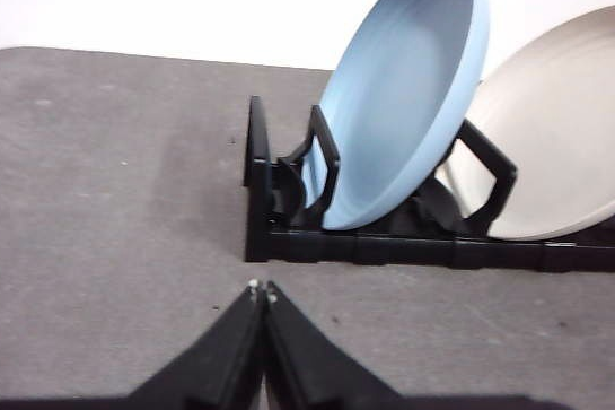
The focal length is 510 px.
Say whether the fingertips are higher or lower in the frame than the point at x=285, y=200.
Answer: lower
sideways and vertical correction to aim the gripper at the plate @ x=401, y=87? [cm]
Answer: right: 10.2 cm; up: 1.4 cm
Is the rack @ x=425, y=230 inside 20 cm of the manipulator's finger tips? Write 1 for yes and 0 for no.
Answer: 0
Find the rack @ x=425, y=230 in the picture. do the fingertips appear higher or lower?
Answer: lower
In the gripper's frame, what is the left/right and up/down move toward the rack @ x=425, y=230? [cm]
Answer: right: 12.1 cm; down: 8.6 cm
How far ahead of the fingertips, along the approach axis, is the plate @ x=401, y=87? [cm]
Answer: roughly 26.4 cm
